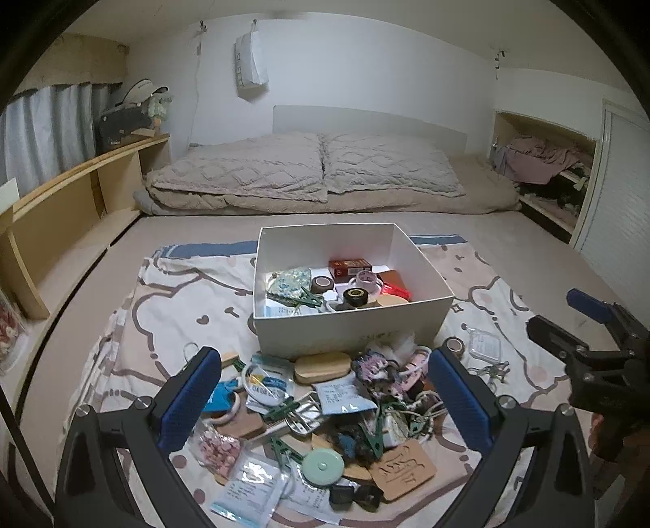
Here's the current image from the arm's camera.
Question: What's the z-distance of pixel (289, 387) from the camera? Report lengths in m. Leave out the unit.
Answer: 0.334

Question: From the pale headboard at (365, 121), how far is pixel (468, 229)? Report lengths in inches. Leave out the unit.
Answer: 29.5

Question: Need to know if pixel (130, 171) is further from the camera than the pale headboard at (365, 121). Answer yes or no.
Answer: No.

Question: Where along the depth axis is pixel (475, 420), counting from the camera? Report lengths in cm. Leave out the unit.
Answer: 6.2

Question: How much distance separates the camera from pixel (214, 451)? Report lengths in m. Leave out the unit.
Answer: 0.221

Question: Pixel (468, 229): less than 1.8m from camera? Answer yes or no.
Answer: Yes.

